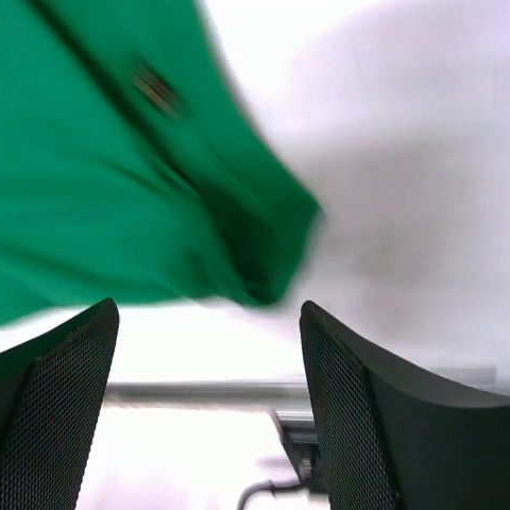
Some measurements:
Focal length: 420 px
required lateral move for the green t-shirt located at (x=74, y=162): left
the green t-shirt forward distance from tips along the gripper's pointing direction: 0.052m
